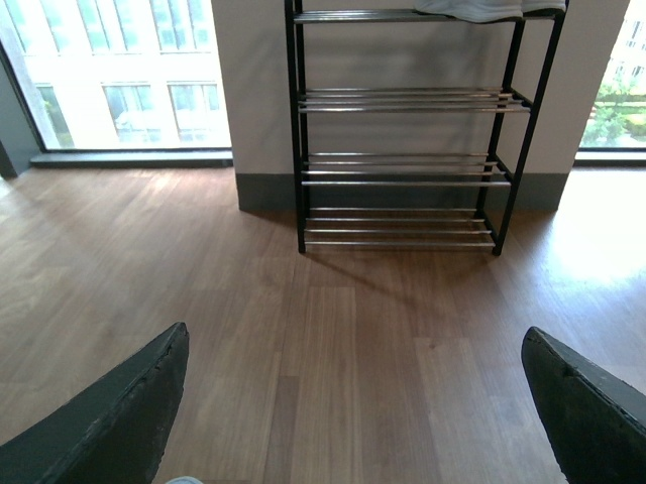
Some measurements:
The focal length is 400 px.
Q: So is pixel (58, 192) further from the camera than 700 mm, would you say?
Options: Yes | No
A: Yes
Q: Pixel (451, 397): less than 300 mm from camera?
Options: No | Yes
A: No
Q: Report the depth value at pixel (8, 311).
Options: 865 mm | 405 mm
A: 865 mm
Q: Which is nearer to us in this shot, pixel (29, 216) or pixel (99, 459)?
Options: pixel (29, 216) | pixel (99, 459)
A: pixel (99, 459)
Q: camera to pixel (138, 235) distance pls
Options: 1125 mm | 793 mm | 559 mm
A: 1125 mm
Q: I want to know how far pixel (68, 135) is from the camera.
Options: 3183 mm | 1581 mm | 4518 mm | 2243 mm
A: 1581 mm
